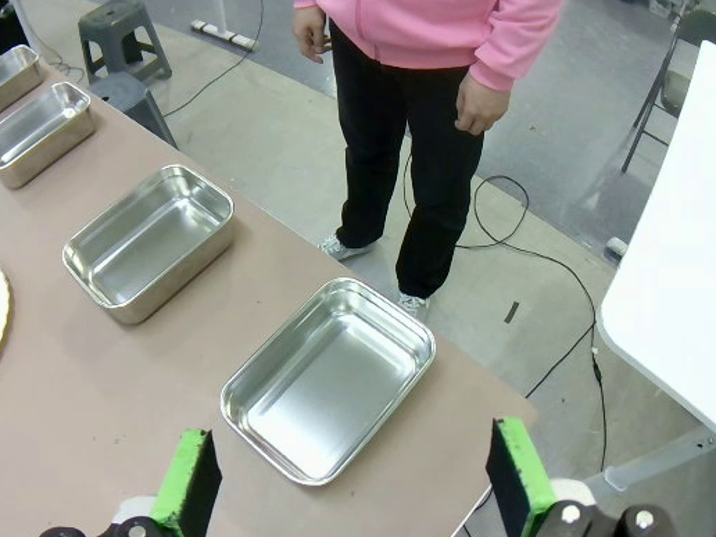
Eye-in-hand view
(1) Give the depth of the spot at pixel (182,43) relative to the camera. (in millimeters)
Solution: 2438 millimeters
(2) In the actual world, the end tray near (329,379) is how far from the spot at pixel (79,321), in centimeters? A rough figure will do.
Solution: 29 centimeters
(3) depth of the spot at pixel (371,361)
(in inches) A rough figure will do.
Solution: 20 inches
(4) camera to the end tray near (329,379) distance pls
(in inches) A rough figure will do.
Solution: 19 inches
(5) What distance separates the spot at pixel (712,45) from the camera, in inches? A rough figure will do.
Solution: 42 inches
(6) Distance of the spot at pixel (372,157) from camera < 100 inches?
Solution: Yes
